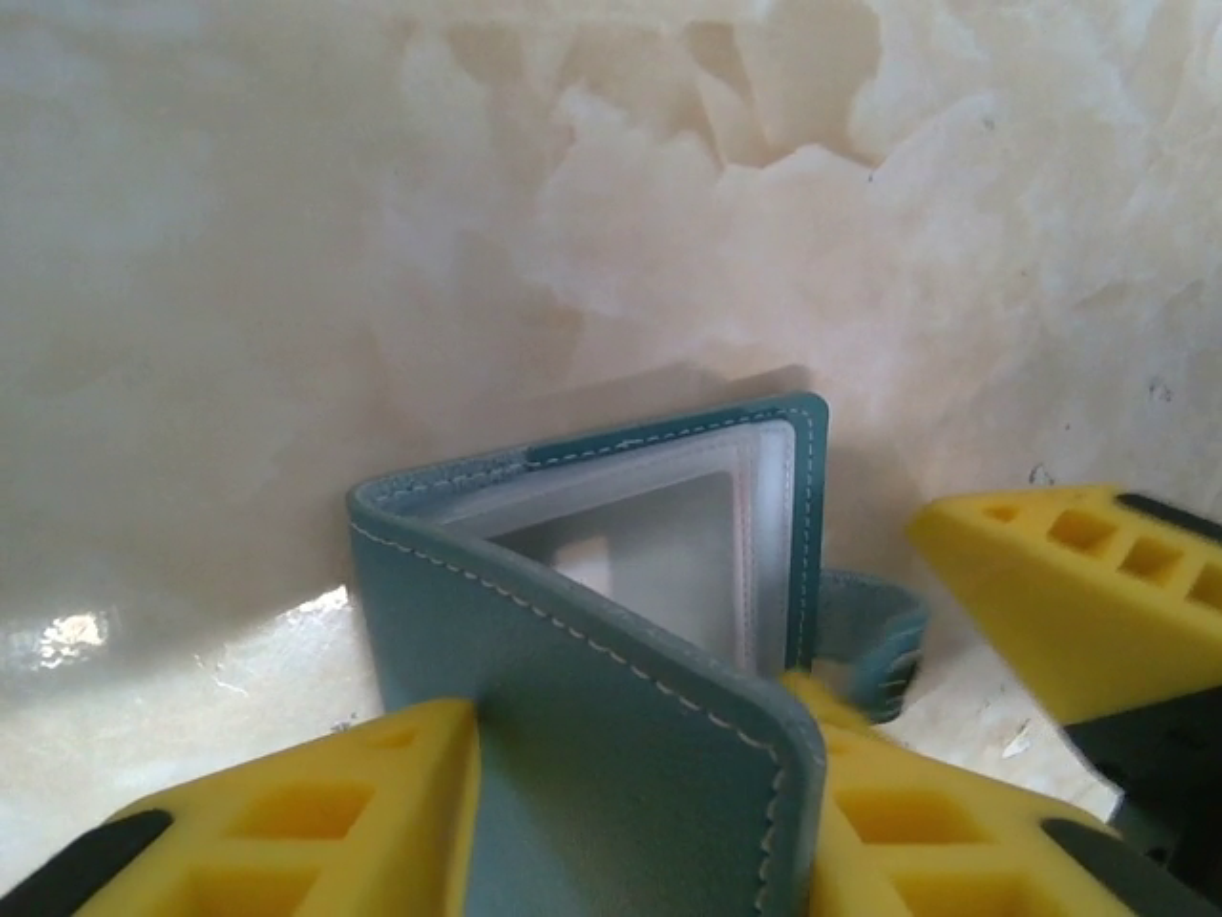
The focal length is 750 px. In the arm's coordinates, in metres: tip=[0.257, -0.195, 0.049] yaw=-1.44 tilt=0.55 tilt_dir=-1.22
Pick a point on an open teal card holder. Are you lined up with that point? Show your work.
Open teal card holder: pixel (575, 629)
Where the gripper would land: (487, 606)
Error right in the picture ≈ -0.010 m, ignoring height (the point only appears right of the landing spot because of the viewpoint)
Error up in the picture ≈ 0.025 m, ignoring height (the point only appears below the landing spot because of the viewpoint)
Picture right, in the arm's axes = (cos(yaw), sin(yaw)) = (cos(-1.44), sin(-1.44)) = (0.130, -0.991)
Picture up, in the arm's axes = (-sin(yaw), cos(yaw)) = (0.991, 0.130)
Move = error right × picture right + error up × picture up = -0.010 × (0.130, -0.991) + 0.025 × (0.991, 0.130) = (0.023, 0.013) m
Target = tip + move = (0.257, -0.195) + (0.023, 0.013) = (0.280, -0.182) m
Distance to move = √(0.023² + 0.013²) = 0.026 m
Lined up (within 0.02 m)? 0.026 ≥ 0.02, so no
